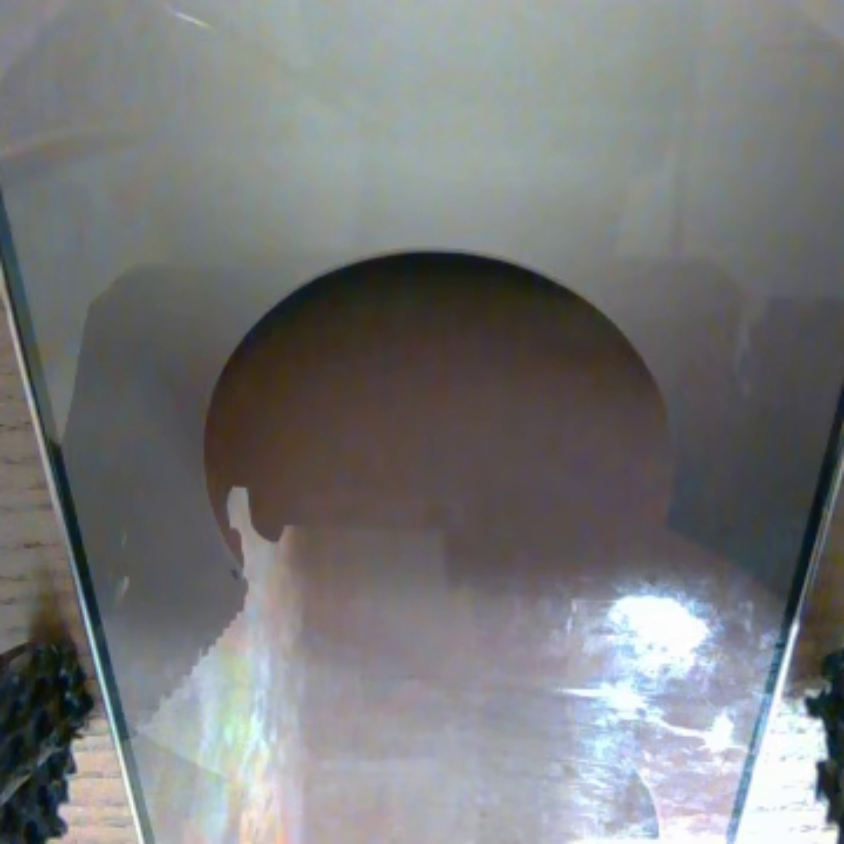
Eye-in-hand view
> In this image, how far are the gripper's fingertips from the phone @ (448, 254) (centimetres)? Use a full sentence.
The separation between the fingertips and the phone @ (448, 254) measures 5.6cm.
